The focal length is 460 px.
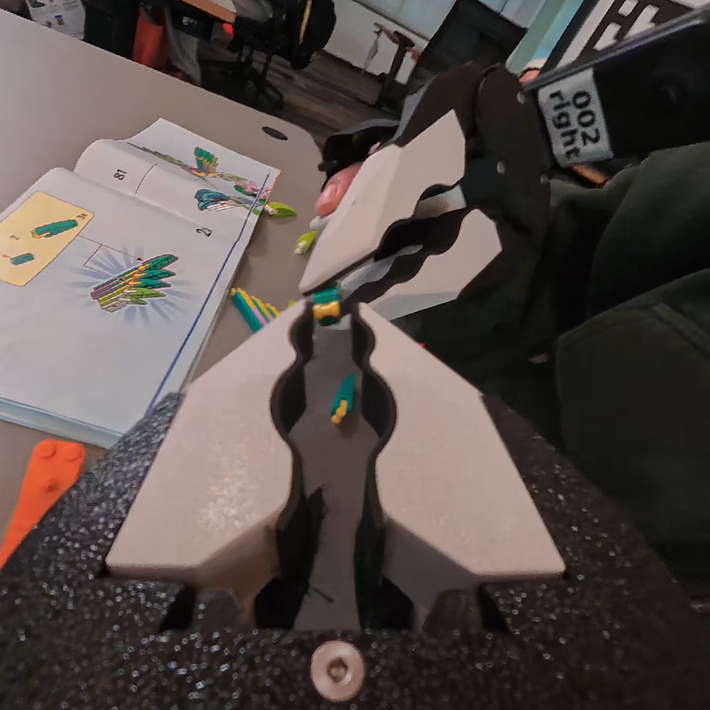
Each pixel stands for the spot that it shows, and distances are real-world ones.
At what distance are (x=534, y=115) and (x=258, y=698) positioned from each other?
25.1 cm

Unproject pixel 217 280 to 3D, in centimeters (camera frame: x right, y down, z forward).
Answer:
(-8.7, -4.7, 28.2)

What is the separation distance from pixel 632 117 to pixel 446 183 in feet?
0.276

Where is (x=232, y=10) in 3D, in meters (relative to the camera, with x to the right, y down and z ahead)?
(-0.393, -1.088, 1.415)

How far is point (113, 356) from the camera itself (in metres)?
0.211

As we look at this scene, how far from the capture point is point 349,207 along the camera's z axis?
0.158m

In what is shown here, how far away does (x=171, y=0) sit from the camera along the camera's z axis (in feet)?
4.509

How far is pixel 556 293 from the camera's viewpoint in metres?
0.374

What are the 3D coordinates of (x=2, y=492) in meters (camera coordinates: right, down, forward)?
(-0.122, 0.047, 0.151)

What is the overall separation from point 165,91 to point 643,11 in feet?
2.618

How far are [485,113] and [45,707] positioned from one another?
0.729 feet

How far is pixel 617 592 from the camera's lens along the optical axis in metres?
0.063

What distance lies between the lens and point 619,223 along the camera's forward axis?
32.4 centimetres

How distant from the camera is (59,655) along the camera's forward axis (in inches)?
2.07

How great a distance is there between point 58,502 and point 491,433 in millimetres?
75

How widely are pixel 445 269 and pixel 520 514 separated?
12.6 centimetres

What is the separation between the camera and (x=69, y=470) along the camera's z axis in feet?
0.511

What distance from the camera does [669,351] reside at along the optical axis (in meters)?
0.247
